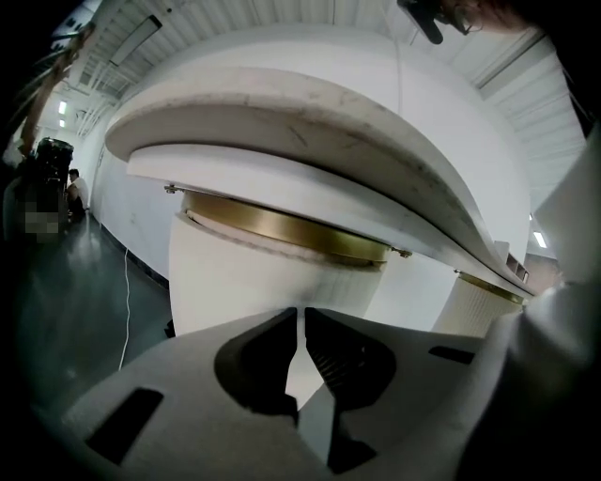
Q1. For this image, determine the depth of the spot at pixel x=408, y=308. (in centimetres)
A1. 58.5 cm.

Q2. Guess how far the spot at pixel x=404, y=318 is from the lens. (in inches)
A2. 23.3 in.

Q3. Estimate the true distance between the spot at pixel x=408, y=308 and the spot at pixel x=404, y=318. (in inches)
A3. 2.3 in.

